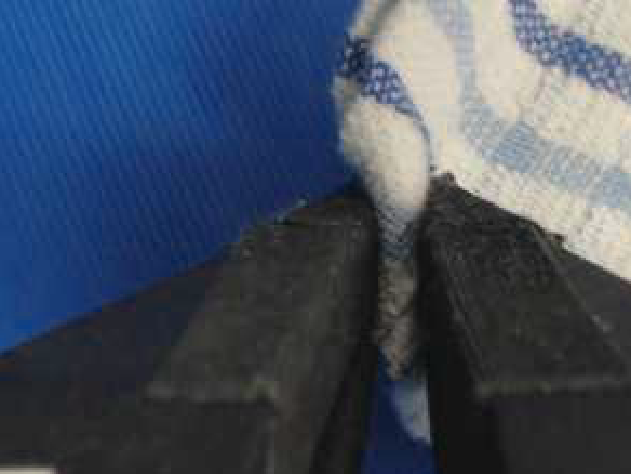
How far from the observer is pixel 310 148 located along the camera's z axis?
0.16m

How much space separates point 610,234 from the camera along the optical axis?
0.534 ft

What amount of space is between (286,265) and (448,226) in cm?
2.2

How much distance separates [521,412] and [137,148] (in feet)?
0.29

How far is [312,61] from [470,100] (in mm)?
20

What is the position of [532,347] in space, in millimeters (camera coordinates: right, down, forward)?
(14, 7, 90)

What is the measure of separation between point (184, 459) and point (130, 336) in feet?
0.07

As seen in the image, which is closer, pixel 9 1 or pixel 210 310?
pixel 210 310

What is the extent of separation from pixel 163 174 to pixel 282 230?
3.8 centimetres

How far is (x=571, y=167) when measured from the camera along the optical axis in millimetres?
164

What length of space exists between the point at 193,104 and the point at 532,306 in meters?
0.07

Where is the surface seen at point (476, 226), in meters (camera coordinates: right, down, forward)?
(0.015, -0.001, 0.128)

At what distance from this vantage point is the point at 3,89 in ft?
0.54

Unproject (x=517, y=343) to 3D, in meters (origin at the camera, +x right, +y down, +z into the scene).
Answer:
(0.013, 0.007, 0.092)

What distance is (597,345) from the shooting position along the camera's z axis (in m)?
0.09

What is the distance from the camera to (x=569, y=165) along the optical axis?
16.5cm

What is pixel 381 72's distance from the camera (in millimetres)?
153

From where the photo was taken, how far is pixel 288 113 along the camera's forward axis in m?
0.16

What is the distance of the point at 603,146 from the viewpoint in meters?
0.16
